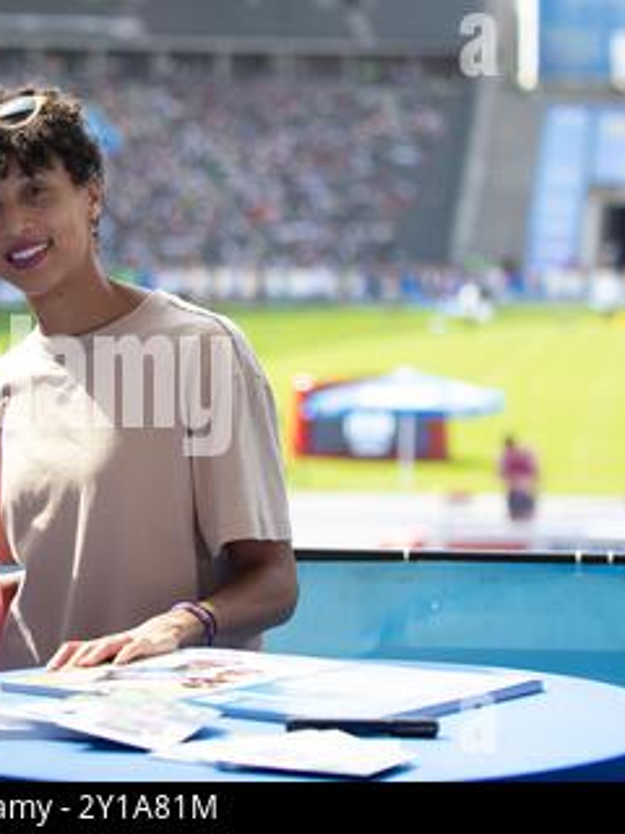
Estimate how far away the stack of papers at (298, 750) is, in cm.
219.5
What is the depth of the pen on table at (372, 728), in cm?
232.2
